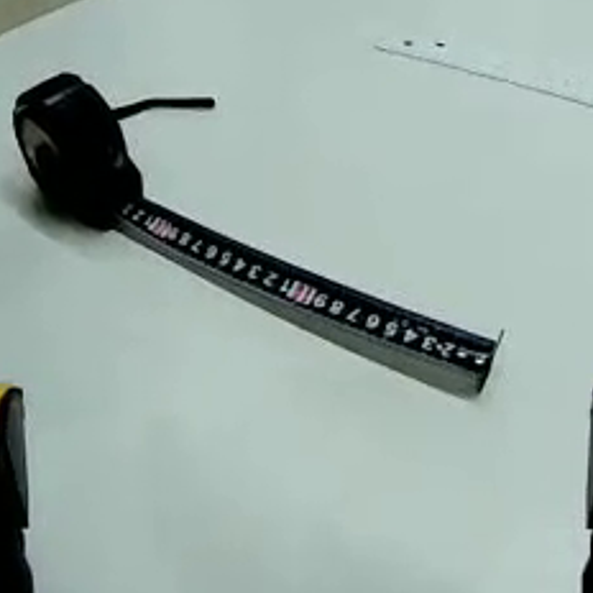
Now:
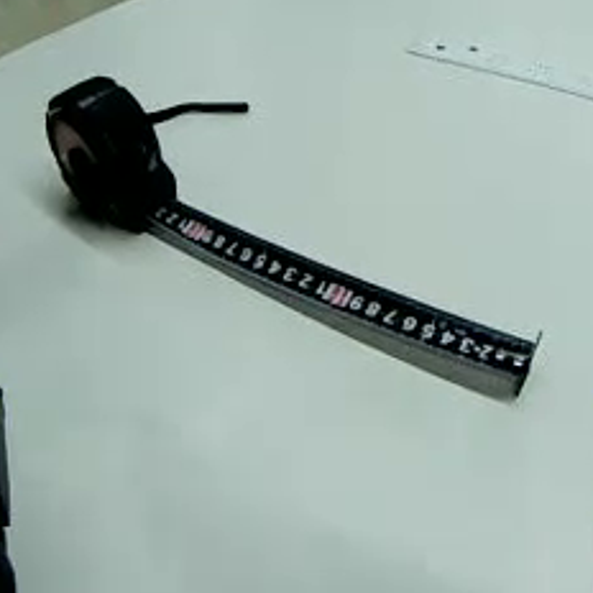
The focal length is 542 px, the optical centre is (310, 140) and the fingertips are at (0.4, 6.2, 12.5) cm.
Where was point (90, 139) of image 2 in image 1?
[57, 136]
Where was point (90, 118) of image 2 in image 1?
[56, 116]
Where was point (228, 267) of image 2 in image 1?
[194, 264]
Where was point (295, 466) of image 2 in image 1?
[262, 464]
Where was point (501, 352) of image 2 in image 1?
[463, 350]
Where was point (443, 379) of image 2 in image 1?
[406, 376]
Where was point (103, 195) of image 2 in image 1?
[69, 192]
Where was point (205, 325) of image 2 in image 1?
[175, 323]
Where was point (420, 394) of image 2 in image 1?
[385, 391]
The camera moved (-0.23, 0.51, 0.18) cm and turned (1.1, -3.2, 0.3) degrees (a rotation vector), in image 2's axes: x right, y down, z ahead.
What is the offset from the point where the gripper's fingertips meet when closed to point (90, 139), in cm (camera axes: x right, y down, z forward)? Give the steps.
In image 1: (57, 136)
Lens distortion: too large to triangulate
Depth ≈ 31.0 cm
Right of the camera ≈ -13.4 cm
Down from the camera ≈ -0.1 cm
From the fingertips = (right, down, depth) − fingertips = (-13.4, -0.1, 31.0) − (0.4, 6.2, 12.5) = (-13.8, -6.3, 18.5) cm
Between the fingers? no
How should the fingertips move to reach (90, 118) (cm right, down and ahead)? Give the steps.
In image 1: (56, 116)
Lens distortion: too large to triangulate
Depth ≈ 30.8 cm
Right of the camera ≈ -13.3 cm
Down from the camera ≈ -1.3 cm
From the fingertips = (right, down, depth) − fingertips = (-13.3, -1.3, 30.8) − (0.4, 6.2, 12.5) = (-13.7, -7.5, 18.3) cm
Between the fingers? no
